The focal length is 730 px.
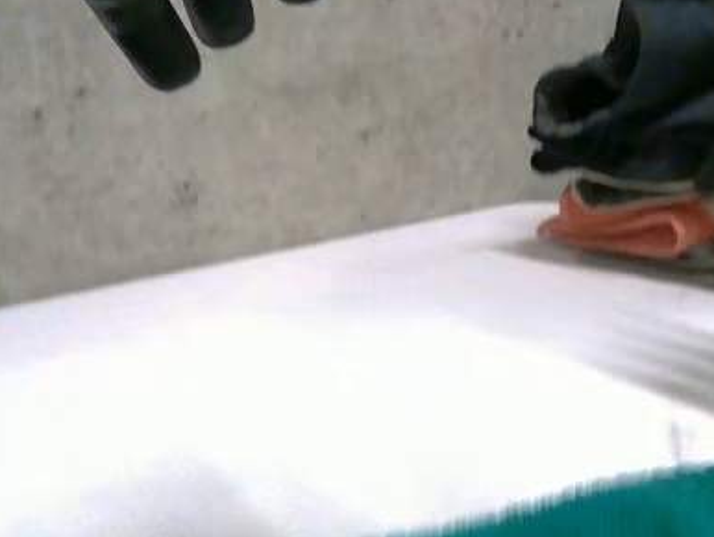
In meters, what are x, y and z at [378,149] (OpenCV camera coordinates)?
(0.025, -0.133, 0.809)

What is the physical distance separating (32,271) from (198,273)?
137 mm

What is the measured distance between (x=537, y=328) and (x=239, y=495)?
0.224 meters

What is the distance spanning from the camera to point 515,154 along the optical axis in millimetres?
901

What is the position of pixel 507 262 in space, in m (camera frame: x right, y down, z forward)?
(0.129, -0.006, 0.608)

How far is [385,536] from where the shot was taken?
0.258m

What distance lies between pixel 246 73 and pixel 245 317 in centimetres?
29.4

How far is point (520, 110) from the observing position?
894mm

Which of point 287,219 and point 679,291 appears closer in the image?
point 679,291

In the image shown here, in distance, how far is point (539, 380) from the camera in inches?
14.68

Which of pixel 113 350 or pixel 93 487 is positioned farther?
pixel 113 350

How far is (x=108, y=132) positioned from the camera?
66.1cm

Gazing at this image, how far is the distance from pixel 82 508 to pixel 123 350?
0.628ft

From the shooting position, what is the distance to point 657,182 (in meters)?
0.479

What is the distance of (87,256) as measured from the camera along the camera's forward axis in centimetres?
66.9

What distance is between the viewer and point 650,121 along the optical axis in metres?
0.479

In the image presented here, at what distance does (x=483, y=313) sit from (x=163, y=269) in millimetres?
346

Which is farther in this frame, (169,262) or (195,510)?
(169,262)

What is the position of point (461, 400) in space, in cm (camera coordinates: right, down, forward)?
(5.2, 6.5, 35.7)

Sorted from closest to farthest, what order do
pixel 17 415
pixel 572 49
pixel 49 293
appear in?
pixel 17 415, pixel 49 293, pixel 572 49

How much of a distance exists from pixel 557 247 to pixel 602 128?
0.156 meters

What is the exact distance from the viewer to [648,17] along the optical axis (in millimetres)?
459

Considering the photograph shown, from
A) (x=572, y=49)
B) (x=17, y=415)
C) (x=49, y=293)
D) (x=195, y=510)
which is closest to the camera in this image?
(x=195, y=510)
